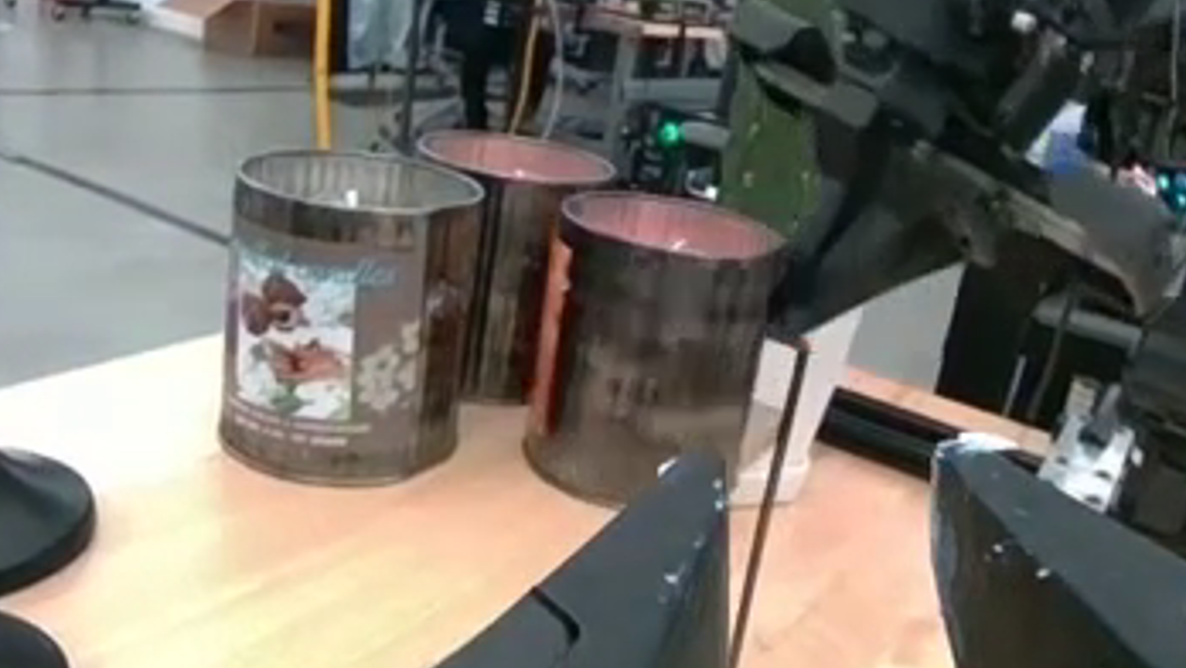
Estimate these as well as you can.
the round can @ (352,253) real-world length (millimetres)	108
